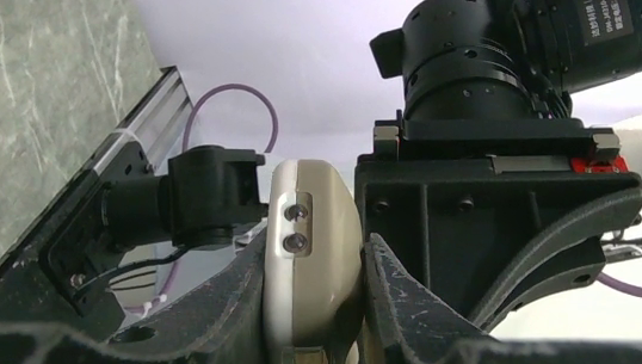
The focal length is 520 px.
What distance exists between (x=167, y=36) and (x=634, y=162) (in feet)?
2.04

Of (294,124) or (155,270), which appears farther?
(294,124)

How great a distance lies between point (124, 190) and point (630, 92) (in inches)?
28.47

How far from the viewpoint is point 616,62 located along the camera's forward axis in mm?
222

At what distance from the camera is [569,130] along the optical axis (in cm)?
18.0

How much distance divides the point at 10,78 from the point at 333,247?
1.314ft

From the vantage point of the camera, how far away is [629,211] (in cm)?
17.2

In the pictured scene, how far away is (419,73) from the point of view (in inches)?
9.33

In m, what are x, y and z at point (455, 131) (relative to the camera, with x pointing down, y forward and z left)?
(-0.018, 0.184, -0.049)

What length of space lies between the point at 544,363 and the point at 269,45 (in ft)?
2.27

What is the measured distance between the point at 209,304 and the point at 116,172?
1.523 feet

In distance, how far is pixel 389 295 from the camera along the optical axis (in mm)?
96

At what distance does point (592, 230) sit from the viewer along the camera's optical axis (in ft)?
0.57

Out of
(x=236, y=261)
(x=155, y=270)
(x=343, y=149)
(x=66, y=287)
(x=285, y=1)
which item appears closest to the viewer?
(x=236, y=261)

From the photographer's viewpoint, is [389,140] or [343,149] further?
[343,149]

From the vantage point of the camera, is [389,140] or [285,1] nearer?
[389,140]

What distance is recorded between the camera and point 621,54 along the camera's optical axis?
220 millimetres

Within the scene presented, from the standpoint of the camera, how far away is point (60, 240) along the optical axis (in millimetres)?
420

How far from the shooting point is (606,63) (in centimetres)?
22.3

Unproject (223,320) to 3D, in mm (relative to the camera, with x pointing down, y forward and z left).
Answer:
(22, 85, 16)

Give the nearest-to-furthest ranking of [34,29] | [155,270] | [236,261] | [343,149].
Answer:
[236,261], [34,29], [155,270], [343,149]

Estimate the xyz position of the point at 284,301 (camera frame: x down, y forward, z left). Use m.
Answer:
(0.023, 0.102, 0.007)

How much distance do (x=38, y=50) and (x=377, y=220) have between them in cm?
39.7
